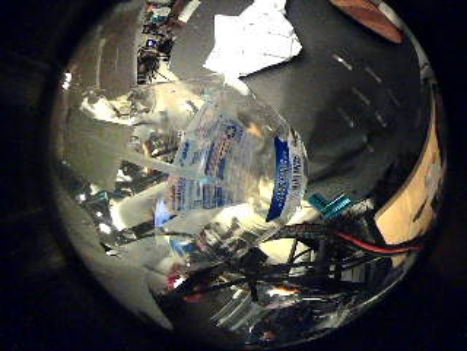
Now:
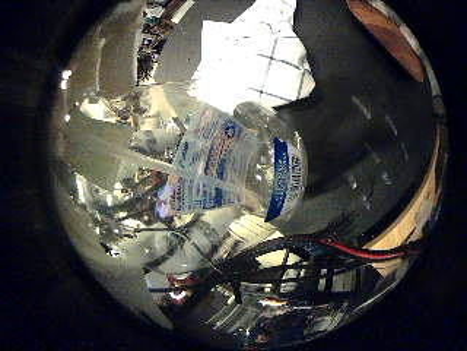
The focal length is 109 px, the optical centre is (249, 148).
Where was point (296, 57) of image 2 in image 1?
[287, 32]
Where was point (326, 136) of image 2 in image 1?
[317, 84]
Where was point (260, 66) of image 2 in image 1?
[262, 39]
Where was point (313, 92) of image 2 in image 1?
[302, 56]
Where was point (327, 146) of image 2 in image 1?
[320, 92]
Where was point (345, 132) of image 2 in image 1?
[332, 80]
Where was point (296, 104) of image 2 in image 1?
[292, 65]
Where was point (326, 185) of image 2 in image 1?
[325, 125]
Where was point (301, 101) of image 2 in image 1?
[295, 62]
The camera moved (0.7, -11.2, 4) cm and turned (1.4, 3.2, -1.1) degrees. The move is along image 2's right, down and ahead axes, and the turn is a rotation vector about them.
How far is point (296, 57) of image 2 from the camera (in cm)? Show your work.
In image 1: (287, 32)
Lens distortion: too large to triangulate
Estimated depth ≈ 12.3 cm
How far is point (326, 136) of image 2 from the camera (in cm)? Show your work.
In image 1: (317, 84)
Lens distortion: too large to triangulate
Estimated depth ≈ 16.7 cm
